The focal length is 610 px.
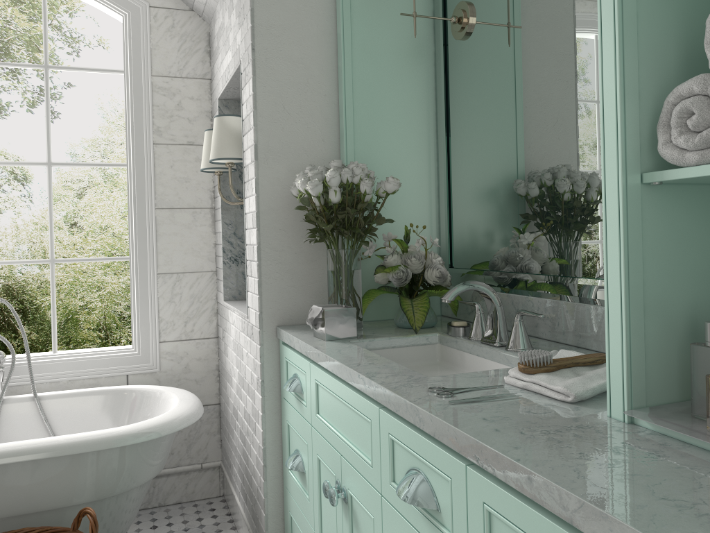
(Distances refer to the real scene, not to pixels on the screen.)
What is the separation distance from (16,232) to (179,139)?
17.6 ft

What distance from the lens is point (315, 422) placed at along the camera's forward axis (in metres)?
2.00

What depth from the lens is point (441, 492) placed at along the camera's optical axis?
120cm

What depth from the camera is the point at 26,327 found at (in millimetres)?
7767

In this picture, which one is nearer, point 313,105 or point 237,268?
point 313,105

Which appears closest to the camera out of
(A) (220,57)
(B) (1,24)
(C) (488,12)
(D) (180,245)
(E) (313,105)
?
(C) (488,12)

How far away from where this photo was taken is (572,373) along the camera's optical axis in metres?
1.39

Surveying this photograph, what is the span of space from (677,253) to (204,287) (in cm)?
282

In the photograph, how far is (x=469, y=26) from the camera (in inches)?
93.9

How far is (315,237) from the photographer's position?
2259 mm

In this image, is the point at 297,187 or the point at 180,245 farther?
the point at 180,245

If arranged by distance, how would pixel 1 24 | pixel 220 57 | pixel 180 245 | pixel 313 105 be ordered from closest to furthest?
1. pixel 313 105
2. pixel 220 57
3. pixel 180 245
4. pixel 1 24

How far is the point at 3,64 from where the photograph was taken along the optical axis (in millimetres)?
3222

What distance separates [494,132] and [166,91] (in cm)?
205

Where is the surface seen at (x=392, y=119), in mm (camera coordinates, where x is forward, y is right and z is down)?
(2581, 159, -507)

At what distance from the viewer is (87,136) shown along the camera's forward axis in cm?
802

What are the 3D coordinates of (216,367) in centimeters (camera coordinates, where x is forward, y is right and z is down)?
(357, -80, 74)

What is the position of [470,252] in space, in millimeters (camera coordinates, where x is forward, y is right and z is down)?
(2439, 458, 46)

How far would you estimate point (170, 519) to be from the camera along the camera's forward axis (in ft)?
10.8

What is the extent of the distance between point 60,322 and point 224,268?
5.61 meters

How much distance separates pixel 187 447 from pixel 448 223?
207 cm

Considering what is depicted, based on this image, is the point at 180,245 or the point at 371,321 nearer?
the point at 371,321

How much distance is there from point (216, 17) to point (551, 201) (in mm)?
2186
